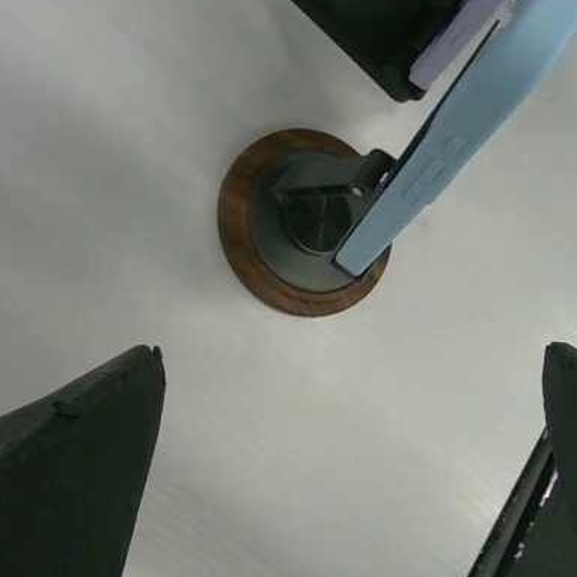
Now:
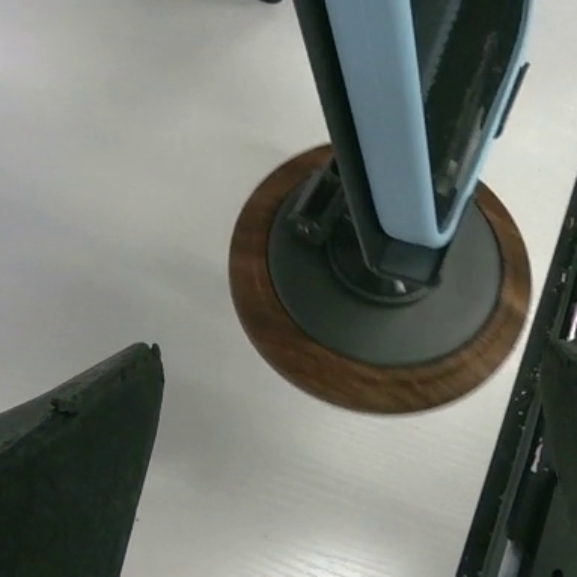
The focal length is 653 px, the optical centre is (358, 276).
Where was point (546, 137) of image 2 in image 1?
[572, 307]
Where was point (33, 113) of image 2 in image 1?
[152, 123]
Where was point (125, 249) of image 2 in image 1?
[200, 295]
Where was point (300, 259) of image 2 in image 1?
moved
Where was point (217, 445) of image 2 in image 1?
[228, 526]
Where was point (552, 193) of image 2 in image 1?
hidden
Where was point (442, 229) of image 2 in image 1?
moved
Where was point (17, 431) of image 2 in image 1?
on the gripper
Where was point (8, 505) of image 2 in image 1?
on the gripper
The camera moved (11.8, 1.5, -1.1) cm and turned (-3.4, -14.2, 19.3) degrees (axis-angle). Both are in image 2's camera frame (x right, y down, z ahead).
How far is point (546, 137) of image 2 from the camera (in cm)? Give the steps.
Match in image 1: (572, 307)
Lens distortion: small
With the camera's turn undone = (572, 307) rotated by (3.4, 14.2, -19.3) degrees = (760, 159)
Shift in x = 760 - 546 = 214 px
Pixels from centre = 760 - 358 = 402 px
Depth = (focal length × move right - pixels from centre × move ahead) / shift = (653 × 11.8 - 402 × (-1.1)) / 214 = (7705.4 - (-442.2)) / 214 = 8147.6 / 214 = 38.1 cm
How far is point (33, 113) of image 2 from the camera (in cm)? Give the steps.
Match in image 1: (152, 123)
Lens distortion: small
With the camera's turn undone = (152, 123) rotated by (3.4, 14.2, -19.3) degrees = (273, 139)
Shift in x = 273 - 33 = 240 px
Pixels from centre = 273 - 358 = -85 px
Depth = (focal length × move right - pixels from centre × move ahead) / shift = (653 × 11.8 - (-85) × (-1.1)) / 240 = (7705.4 - 93.5) / 240 = 7611.9 / 240 = 31.7 cm
